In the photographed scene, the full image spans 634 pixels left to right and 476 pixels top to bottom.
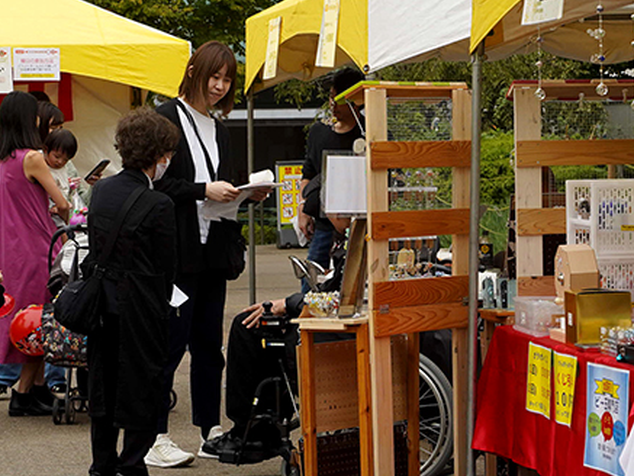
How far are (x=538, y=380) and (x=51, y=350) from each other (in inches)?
163

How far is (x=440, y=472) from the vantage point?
7427mm

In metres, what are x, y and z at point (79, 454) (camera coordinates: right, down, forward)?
(-1.31, 1.20, 8.65)

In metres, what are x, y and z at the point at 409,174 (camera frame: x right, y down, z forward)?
(0.39, -0.26, 6.48)

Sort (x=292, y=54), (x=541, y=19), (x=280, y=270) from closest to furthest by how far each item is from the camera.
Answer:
1. (x=541, y=19)
2. (x=292, y=54)
3. (x=280, y=270)

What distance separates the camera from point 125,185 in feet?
23.4

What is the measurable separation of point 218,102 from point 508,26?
2009mm

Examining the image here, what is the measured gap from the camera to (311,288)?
24.3ft

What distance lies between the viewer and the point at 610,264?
6079 millimetres

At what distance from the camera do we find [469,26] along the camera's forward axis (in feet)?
25.2

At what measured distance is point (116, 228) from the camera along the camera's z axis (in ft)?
23.1

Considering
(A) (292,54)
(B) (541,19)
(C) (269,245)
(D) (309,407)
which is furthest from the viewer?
(C) (269,245)

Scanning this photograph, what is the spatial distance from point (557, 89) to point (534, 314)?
107cm

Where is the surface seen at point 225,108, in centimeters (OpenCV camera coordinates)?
(-47, -67, 809)

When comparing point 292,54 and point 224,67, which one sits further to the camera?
point 292,54

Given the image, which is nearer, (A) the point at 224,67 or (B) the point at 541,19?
(B) the point at 541,19

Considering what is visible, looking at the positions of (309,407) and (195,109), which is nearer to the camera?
(309,407)

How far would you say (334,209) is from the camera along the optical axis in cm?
642

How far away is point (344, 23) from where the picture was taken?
8492mm

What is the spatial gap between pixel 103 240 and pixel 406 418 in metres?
1.60

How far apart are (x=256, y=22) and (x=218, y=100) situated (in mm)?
2577

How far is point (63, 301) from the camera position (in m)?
7.06

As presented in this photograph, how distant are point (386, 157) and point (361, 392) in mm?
967
